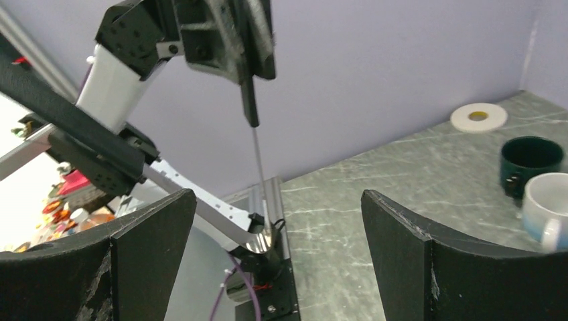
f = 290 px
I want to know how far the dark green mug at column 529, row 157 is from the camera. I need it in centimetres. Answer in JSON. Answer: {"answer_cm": 54.9}
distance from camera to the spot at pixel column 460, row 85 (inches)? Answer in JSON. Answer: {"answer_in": 29.7}
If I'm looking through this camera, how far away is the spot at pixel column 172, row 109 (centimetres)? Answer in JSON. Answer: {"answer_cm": 68.5}
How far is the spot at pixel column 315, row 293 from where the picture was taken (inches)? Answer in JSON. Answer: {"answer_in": 21.5}
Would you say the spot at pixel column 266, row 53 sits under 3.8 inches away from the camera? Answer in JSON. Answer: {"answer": false}
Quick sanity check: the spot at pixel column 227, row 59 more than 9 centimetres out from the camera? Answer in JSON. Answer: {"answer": true}
